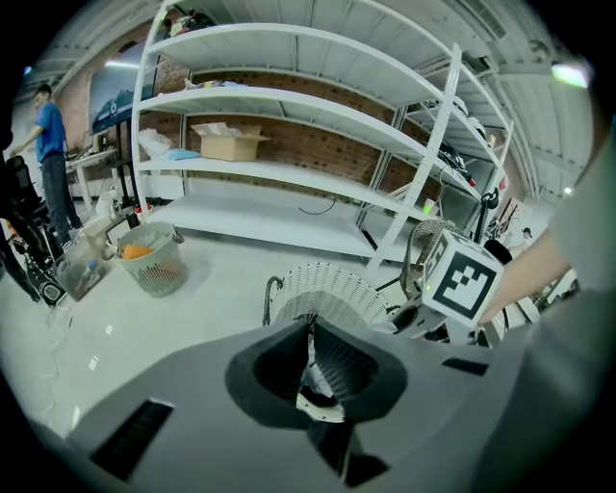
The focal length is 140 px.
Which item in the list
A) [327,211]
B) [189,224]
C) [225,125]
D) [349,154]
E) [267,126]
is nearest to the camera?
[225,125]

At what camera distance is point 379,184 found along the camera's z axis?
136.2 cm

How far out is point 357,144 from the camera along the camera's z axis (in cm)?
120.0

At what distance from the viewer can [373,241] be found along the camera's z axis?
1.375 m

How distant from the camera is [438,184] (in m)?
1.409

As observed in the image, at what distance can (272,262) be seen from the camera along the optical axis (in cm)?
104.5

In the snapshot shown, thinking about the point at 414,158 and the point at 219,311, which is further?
the point at 414,158

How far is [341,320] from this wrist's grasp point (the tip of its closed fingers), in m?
0.578

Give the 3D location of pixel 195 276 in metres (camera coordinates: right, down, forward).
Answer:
(-0.703, 0.173, 0.760)

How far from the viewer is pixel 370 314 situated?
0.485 m

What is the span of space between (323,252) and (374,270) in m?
0.500

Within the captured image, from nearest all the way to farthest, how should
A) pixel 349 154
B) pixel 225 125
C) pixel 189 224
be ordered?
pixel 225 125
pixel 189 224
pixel 349 154

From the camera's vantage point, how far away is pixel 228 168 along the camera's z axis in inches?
27.93

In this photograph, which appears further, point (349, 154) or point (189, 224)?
point (349, 154)

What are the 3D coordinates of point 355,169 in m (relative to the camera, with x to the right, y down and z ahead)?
(0.480, -0.818, 1.354)

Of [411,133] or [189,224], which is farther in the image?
[411,133]

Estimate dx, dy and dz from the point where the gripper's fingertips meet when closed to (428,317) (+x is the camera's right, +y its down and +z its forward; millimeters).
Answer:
(130, 26, 20)

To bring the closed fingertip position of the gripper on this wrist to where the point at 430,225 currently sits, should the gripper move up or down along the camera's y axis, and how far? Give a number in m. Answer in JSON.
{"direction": "up", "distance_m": 0.176}

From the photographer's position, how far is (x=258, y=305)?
2.455 feet

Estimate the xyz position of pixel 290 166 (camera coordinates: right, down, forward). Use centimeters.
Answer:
(-16.0, -70.2, 112.4)

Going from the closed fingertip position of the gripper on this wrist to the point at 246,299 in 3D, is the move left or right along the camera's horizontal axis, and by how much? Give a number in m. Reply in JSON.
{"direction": "left", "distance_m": 0.357}

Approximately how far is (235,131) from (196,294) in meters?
0.997

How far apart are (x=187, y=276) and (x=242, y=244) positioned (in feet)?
1.592

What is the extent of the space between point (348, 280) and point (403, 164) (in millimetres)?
1590

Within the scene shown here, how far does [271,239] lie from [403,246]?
135.1cm

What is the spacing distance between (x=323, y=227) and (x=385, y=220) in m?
0.904

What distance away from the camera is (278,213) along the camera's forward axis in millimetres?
1314
